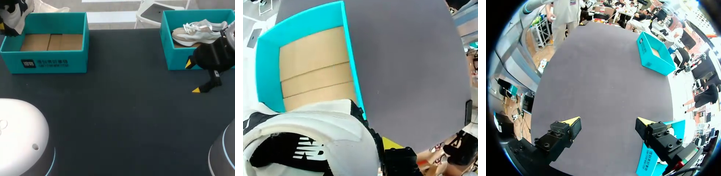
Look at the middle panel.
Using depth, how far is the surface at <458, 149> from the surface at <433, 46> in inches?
57.4 inches.
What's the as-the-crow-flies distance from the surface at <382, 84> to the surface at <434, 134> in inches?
13.8 inches.
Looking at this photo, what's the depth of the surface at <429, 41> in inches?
15.0 inches.
